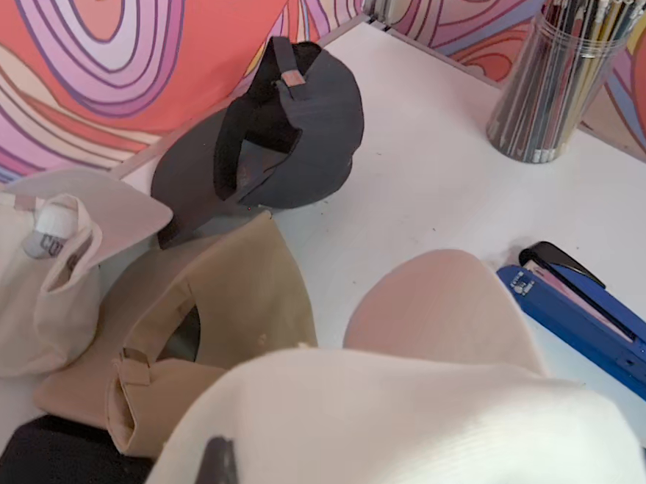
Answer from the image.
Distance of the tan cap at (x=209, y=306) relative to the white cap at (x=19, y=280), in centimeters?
approximately 19.8 centimeters
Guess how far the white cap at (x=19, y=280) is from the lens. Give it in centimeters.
approximately 43.1 centimeters
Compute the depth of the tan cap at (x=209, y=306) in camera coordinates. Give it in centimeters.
approximately 39.8 centimeters
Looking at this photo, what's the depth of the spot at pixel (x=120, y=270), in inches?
approximately 18.5 inches
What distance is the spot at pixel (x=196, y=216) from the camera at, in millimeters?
approximately 469 millimeters
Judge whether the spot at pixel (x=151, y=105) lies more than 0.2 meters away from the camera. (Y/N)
Y
